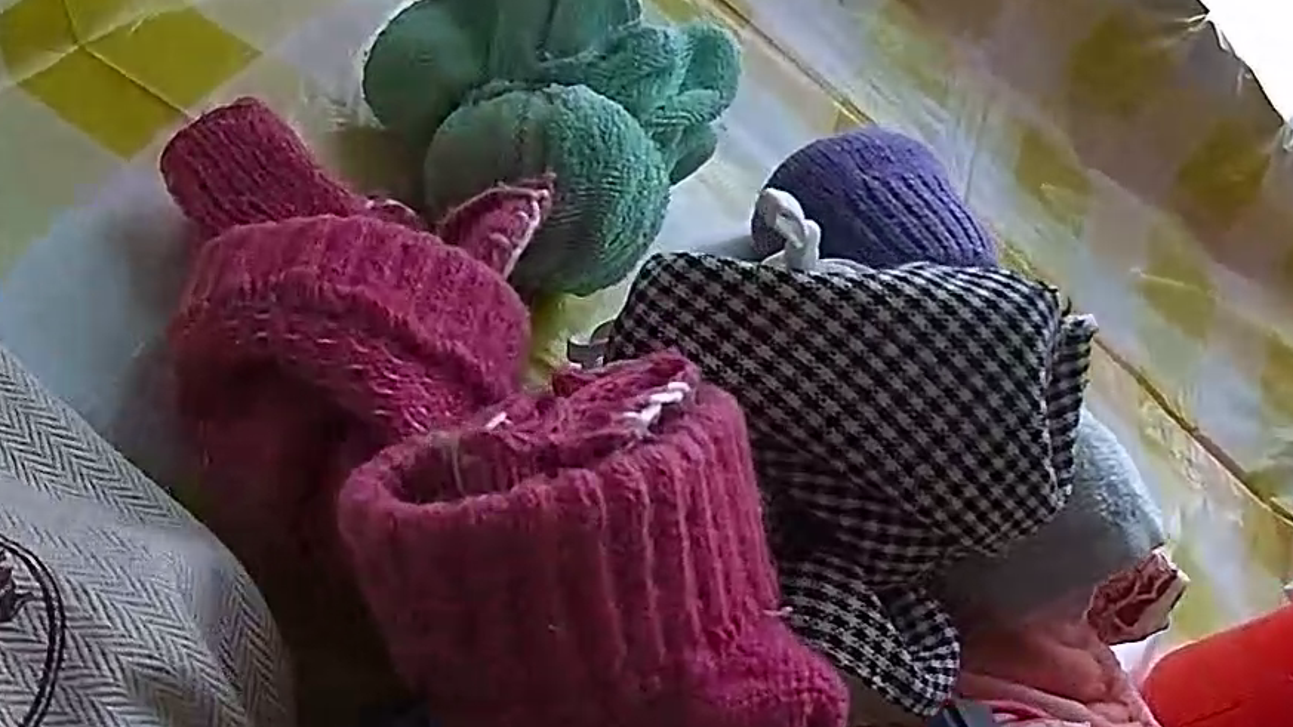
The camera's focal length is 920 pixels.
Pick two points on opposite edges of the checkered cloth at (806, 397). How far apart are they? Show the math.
True span ≈ 9.0 cm
Edges: (631, 294), (1031, 531)
Span in the image = √((1031 - 631)² + (531 - 294)²) = 465 px
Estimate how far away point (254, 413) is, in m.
0.136
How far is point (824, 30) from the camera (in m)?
0.406
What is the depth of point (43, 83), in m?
0.158
